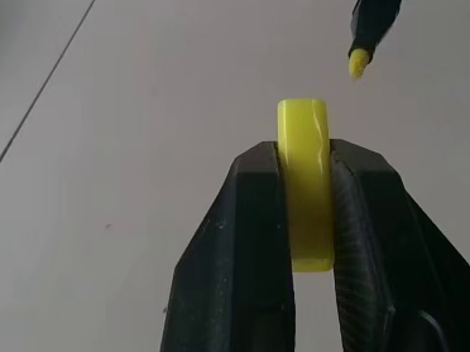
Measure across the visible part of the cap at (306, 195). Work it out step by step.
Physical span ~ 3.3 cm
Endpoints: (300, 98), (311, 272)
Span in the image = sqrt((311 - 300)**2 + (272 - 98)**2) = 174 px
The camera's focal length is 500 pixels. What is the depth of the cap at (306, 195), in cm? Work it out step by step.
Depth = focal length * physical span / span in the image = 500 * 3.3 / 174 = 9.5 cm
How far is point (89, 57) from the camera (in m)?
0.324
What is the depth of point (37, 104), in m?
0.299
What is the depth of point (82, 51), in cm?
32.8
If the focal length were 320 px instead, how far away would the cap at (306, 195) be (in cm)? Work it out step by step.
Depth = focal length * physical span / span in the image = 320 * 3.3 / 174 = 6.1 cm
